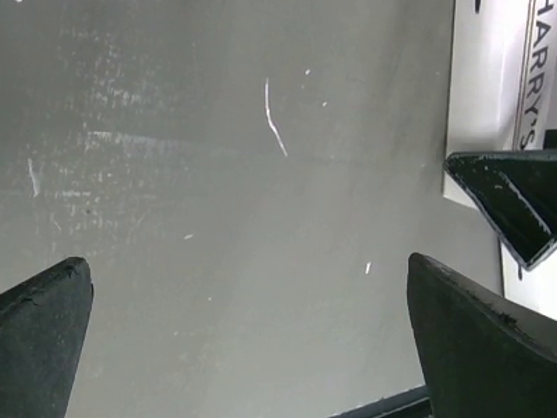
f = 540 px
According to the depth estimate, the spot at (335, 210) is three hundred two millimetres from the camera.
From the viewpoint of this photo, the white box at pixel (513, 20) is two hundred eighty-four millimetres away.
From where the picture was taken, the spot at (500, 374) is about ninety-five millimetres away.
